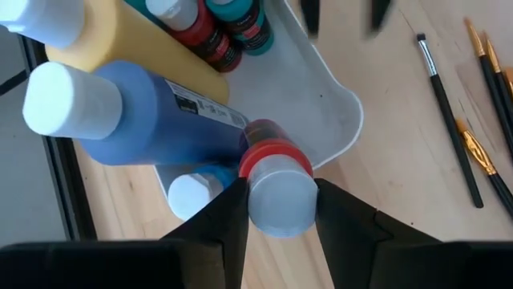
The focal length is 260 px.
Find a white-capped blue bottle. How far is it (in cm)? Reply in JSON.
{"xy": [139, 120], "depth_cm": 11.5}
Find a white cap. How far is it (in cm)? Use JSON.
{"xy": [74, 103], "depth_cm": 9.4}
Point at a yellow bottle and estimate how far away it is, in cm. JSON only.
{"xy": [93, 32], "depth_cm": 12.3}
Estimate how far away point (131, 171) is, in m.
0.28
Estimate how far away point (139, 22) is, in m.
0.14
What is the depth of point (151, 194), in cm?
27.3
